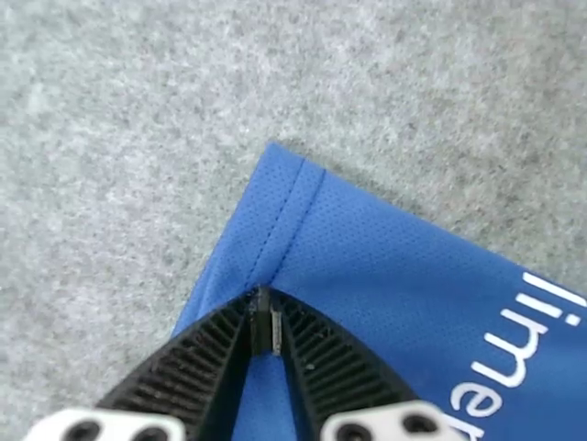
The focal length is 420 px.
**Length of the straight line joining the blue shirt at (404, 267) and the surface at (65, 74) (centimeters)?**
10.5 centimeters.

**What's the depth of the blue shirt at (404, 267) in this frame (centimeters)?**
11.1 centimeters.

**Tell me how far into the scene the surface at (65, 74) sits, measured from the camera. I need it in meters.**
0.114 meters.

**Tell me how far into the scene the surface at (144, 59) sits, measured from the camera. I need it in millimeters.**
113 millimeters.

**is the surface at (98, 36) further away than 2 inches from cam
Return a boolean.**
True

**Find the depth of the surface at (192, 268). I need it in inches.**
4.7 inches.

